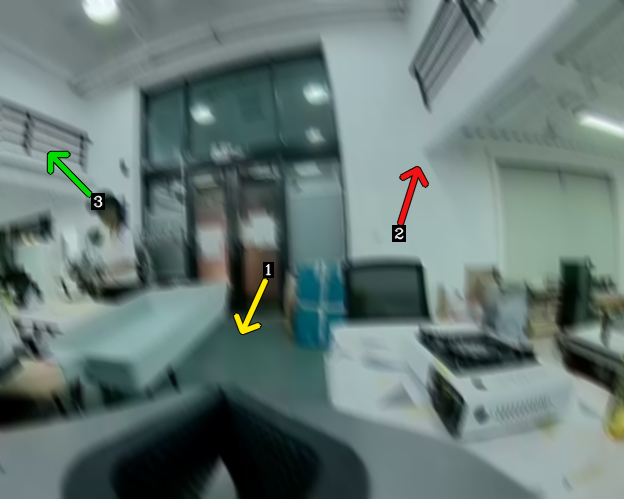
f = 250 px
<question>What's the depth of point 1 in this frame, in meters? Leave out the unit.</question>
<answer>3.3</answer>
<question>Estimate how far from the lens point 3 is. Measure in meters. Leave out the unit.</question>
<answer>2.7</answer>
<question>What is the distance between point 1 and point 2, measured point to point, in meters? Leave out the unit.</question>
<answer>3.4</answer>
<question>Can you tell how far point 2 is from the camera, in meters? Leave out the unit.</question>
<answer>3.8</answer>
